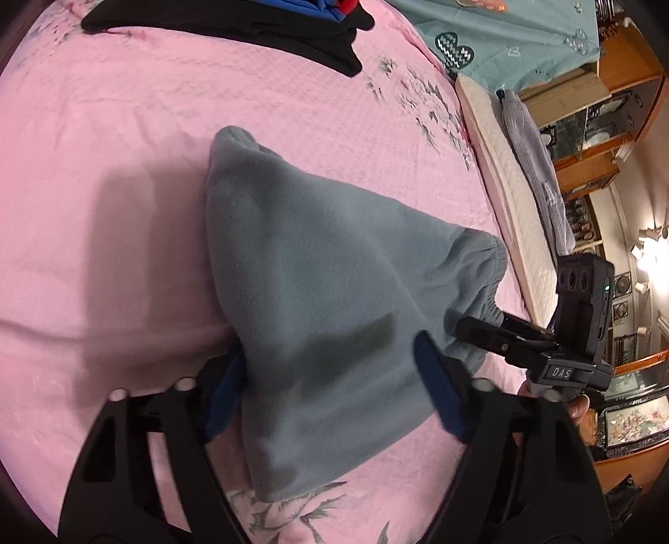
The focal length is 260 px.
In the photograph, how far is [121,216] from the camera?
89 millimetres

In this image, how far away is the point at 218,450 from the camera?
0.090m

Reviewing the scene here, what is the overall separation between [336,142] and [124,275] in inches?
6.94

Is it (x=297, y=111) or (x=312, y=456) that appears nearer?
(x=312, y=456)

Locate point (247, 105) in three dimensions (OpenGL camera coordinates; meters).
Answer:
(-0.060, 0.110, -0.145)

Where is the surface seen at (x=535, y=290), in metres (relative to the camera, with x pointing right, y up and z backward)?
(0.472, -0.058, -0.466)

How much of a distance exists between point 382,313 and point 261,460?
0.098 metres

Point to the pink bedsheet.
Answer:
(105, 188)

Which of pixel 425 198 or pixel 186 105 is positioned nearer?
pixel 186 105

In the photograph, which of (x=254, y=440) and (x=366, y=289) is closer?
(x=254, y=440)

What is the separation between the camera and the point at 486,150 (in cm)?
49.7

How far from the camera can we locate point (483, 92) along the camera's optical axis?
0.481 meters

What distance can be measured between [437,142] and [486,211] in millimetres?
201

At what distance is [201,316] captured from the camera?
0.106 metres

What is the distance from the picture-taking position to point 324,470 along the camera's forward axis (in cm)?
10.1

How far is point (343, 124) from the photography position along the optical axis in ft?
0.669

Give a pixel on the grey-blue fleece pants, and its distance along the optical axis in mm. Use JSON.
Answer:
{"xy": [326, 293], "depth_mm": 117}

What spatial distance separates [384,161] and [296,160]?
10.2 cm

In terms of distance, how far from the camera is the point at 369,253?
0.425ft
